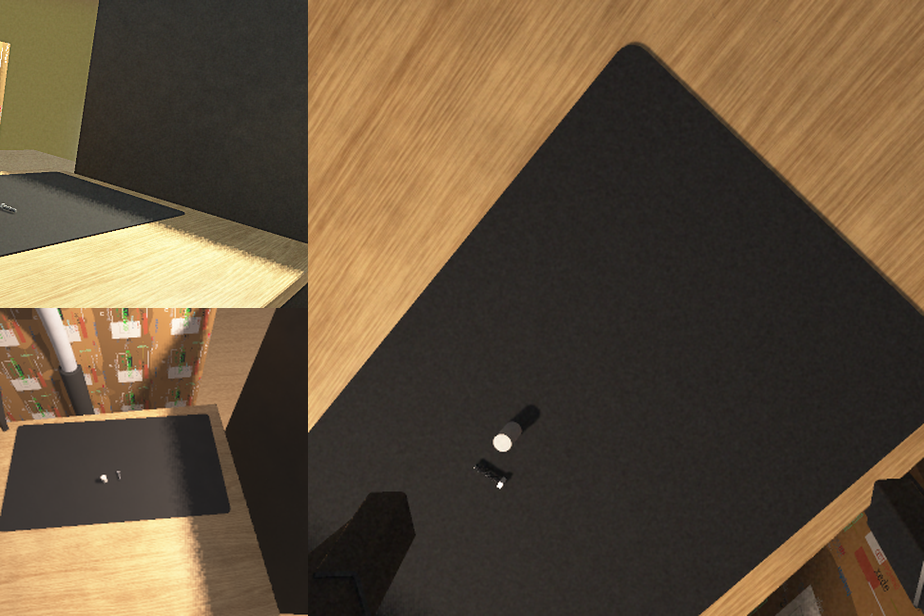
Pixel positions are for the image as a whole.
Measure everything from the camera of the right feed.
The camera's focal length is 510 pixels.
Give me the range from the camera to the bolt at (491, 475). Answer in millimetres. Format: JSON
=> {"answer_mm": 455}
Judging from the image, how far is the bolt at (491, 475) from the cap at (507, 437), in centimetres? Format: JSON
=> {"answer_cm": 5.7}
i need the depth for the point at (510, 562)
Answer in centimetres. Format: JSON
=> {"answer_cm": 47.6}
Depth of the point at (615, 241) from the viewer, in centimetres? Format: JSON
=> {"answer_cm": 40.7}
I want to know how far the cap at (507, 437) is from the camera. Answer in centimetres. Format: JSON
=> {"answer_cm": 42.3}
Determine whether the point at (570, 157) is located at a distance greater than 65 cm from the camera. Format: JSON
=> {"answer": false}
